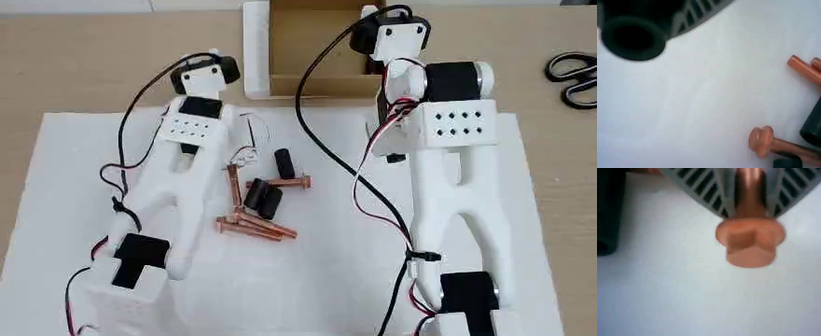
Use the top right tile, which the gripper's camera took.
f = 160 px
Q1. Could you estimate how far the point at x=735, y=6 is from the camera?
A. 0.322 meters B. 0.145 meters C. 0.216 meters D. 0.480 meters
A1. C

